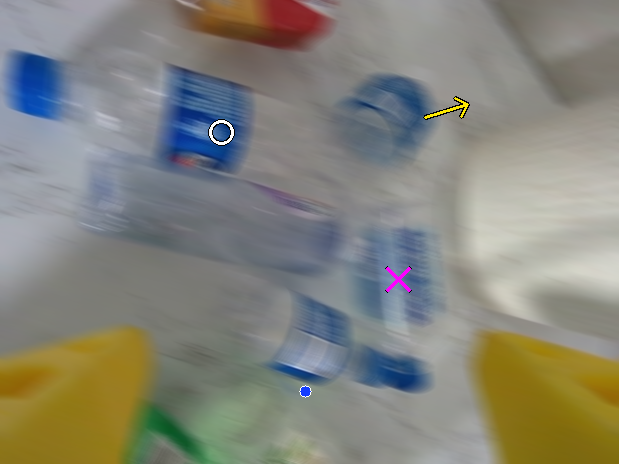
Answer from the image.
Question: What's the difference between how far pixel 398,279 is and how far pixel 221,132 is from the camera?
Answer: The gap is 8.1 cm.

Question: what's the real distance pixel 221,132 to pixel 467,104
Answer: Around 33.5 cm.

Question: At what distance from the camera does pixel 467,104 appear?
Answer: Somewhere near 43.6 cm.

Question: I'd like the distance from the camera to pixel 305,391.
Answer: The camera is 30.9 cm from pixel 305,391.

